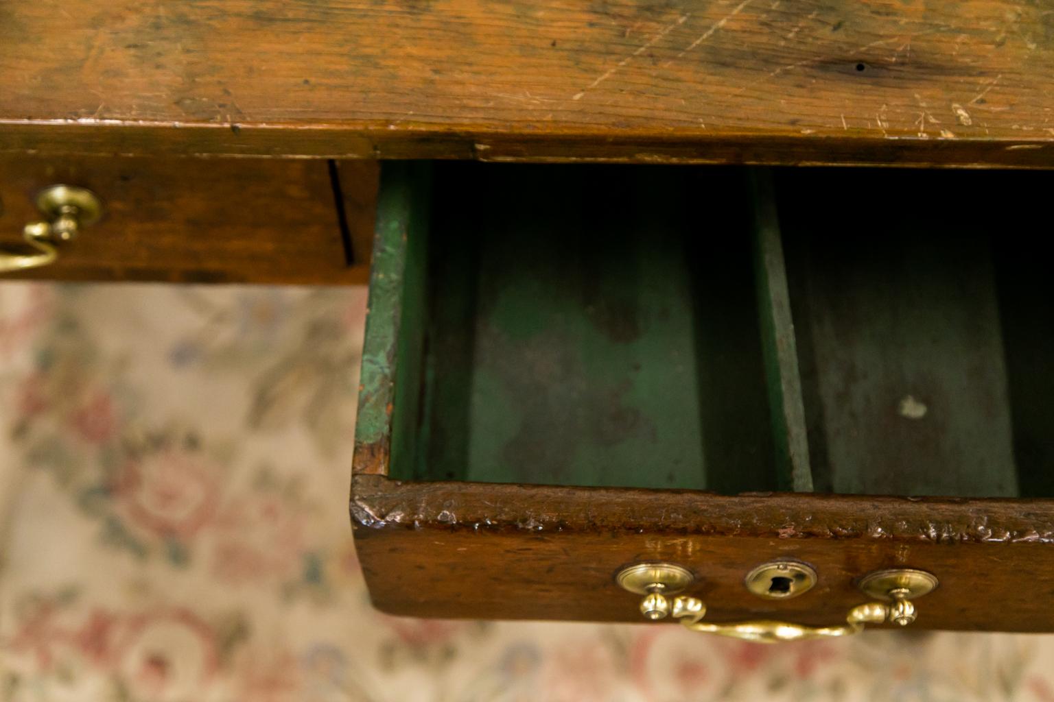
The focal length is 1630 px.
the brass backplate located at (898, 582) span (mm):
32
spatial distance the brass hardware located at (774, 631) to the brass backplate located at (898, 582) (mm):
60
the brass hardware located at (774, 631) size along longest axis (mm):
130
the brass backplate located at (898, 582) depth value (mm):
668
